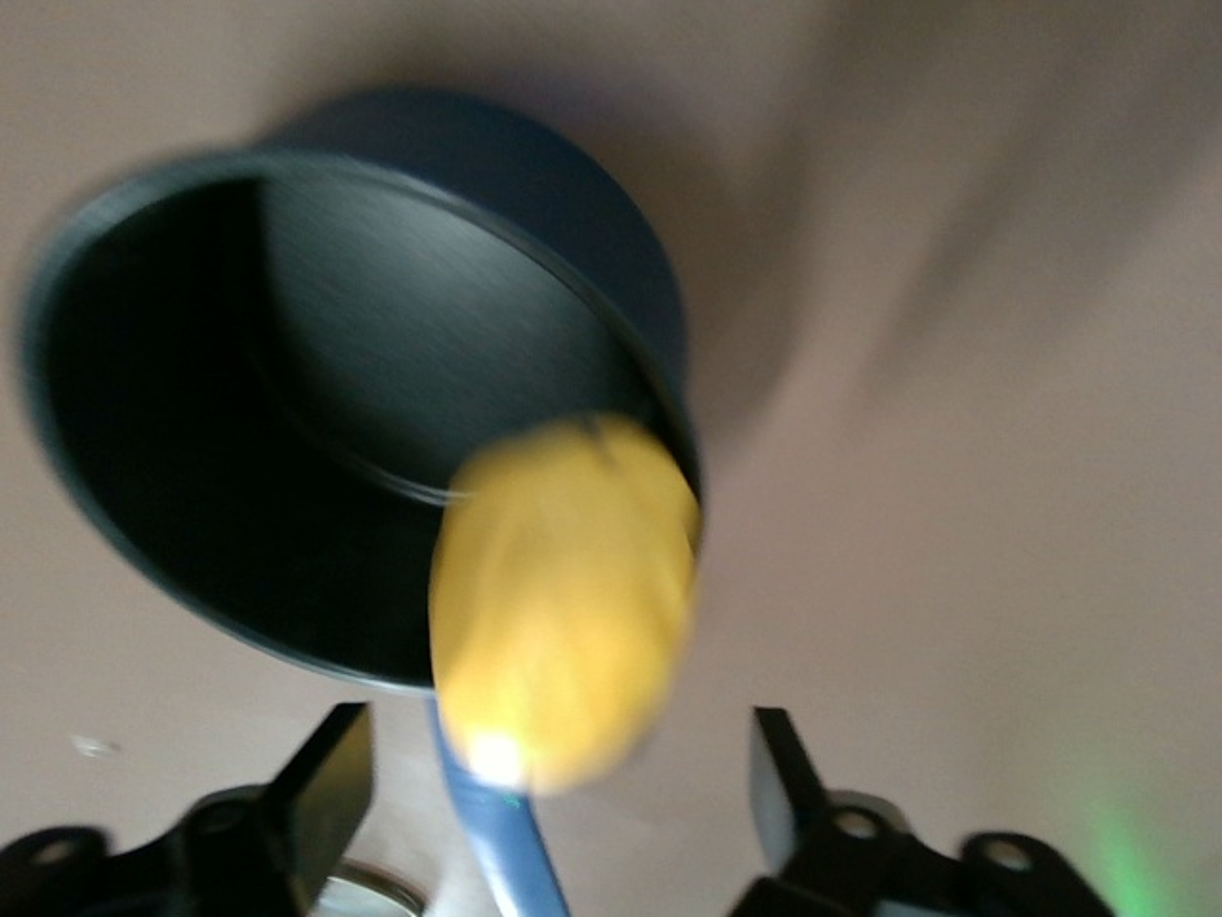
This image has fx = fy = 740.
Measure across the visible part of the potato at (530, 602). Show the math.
Real span ~ 6.7 cm
Opposite edges: (429, 597), (694, 611)
Span in the image = sqrt((694 - 429)**2 + (611 - 597)**2) = 265 px
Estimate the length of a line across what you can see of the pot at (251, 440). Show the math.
Real span ~ 17.3 cm
Opposite edges: (115, 546), (617, 188)
Span in the image = sqrt((617 - 115)**2 + (546 - 188)**2) = 617 px
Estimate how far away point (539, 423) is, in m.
0.260
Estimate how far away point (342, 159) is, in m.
0.130
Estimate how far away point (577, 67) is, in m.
0.200
